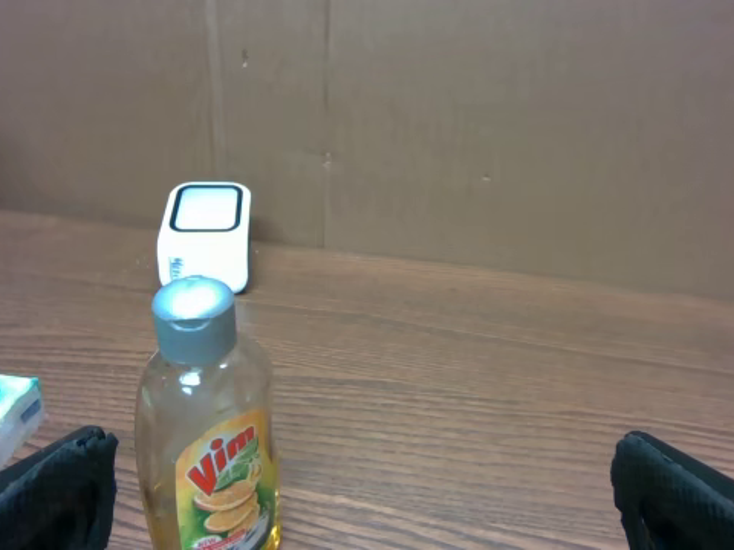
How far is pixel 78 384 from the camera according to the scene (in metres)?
0.39

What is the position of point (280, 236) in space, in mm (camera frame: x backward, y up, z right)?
(-664, 52, -115)

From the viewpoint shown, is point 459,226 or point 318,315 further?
point 459,226

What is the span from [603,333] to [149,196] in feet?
1.94

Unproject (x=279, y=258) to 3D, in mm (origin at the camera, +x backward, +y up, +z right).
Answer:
(-618, 20, -109)

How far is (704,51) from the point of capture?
48.3 cm

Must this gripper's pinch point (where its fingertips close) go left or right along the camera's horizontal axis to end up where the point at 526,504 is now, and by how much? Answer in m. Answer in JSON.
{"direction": "right", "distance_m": 0.098}

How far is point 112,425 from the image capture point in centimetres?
35.1

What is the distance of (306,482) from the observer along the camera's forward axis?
31.5cm

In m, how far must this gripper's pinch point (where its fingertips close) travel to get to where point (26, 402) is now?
0.20

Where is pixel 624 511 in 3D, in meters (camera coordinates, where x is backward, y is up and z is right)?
(-0.090, -0.044, 0.048)

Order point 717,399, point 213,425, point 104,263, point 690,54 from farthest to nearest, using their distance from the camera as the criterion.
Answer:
point 104,263 → point 690,54 → point 717,399 → point 213,425

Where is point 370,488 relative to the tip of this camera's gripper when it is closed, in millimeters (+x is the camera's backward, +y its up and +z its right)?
(-219, -101, 1)

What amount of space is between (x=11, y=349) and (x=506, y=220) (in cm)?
51.6

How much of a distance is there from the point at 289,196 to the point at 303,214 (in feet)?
0.10

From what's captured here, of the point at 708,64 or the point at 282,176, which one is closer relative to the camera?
the point at 708,64

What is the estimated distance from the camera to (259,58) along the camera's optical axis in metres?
0.58

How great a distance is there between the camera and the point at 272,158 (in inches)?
24.50

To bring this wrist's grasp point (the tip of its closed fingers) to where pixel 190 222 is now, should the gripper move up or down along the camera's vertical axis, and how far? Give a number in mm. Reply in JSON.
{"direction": "up", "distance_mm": 90}

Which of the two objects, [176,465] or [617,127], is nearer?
[176,465]

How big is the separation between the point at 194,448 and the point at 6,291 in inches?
17.08

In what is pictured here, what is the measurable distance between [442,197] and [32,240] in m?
0.52

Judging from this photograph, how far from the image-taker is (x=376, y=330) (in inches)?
18.94

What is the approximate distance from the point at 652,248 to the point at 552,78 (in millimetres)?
229

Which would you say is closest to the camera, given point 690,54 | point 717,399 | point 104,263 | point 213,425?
point 213,425

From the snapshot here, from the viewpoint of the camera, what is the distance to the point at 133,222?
0.70 m

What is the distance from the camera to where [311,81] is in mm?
574
